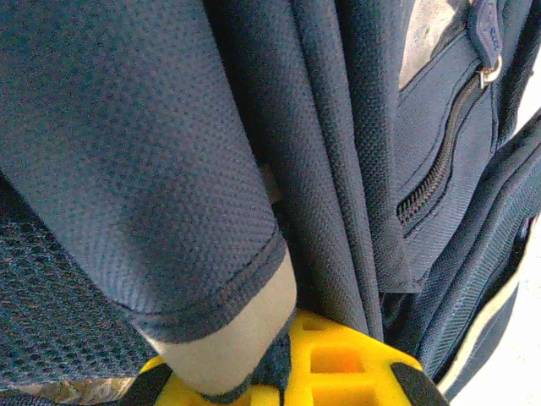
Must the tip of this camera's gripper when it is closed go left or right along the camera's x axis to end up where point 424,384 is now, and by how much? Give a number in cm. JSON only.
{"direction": "right", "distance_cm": 2.4}

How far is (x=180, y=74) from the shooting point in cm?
4.5

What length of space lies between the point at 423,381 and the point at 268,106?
0.184 feet

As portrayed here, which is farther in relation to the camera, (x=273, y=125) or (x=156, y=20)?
(x=273, y=125)

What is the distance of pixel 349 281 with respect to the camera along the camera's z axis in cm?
8.4

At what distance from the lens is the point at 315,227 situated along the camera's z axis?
0.074 m

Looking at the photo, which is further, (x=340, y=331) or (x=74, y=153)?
(x=340, y=331)

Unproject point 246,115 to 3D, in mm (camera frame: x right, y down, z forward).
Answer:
(-6, -17, 65)

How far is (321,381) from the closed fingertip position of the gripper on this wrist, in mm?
36

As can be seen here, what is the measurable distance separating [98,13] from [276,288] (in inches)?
1.88

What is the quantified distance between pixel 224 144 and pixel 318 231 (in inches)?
1.31

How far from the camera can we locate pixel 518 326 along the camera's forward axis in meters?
0.549

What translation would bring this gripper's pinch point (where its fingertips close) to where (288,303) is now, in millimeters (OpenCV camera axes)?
(1, -16, -30)

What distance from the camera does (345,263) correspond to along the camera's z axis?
0.267 ft

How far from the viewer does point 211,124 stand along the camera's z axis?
0.162ft

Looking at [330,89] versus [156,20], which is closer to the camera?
[156,20]

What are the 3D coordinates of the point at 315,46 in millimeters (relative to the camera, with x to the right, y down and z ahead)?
(8, -29, 62)

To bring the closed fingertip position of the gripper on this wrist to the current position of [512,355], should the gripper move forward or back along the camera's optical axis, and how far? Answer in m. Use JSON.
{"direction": "forward", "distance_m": 0.443}

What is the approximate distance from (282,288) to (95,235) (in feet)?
0.105

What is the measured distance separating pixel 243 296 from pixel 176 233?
0.015m

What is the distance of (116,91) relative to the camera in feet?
0.136

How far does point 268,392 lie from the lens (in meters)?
0.055

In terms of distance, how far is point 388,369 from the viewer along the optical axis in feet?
0.197

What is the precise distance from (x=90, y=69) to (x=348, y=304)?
74 millimetres

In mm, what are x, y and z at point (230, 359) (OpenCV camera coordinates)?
(-7, 25, 54)
